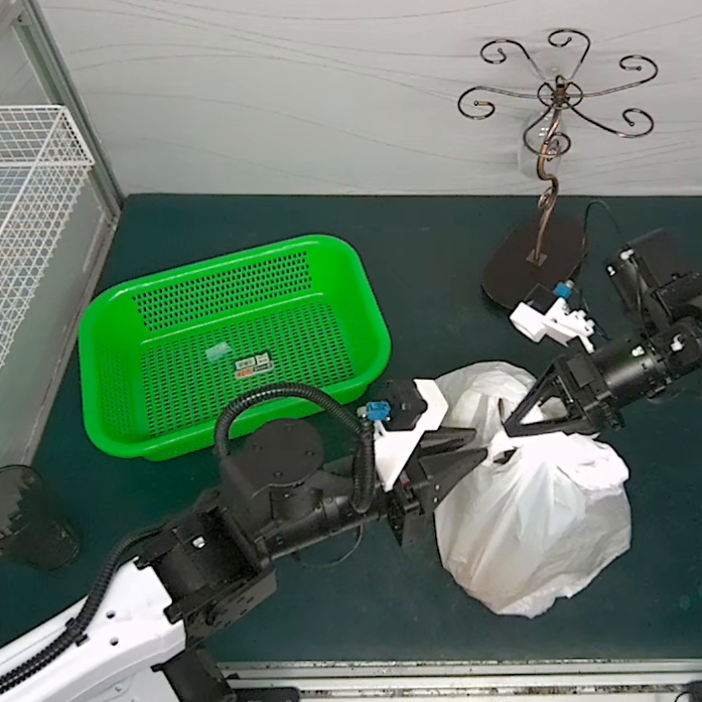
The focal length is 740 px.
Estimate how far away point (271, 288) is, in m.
1.075
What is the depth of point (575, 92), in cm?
92.4
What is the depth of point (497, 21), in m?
1.009
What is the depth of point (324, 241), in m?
1.062
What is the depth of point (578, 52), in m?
0.957
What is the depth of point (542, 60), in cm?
95.8
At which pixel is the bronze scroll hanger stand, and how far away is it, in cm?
(538, 260), 113.1 cm
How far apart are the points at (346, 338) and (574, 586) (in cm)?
44.7
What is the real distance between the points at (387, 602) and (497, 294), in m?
0.453
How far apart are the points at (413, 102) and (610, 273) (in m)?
0.546
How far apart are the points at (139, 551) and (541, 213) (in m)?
0.710
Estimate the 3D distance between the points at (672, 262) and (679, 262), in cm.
0.7
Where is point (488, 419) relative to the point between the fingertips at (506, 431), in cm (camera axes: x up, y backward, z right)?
0.5, -3.0, -1.4
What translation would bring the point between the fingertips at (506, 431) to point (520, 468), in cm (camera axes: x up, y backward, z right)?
-3.0, 1.8, 1.1
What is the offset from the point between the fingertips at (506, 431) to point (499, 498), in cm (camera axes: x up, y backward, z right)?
-6.2, 0.3, -0.7
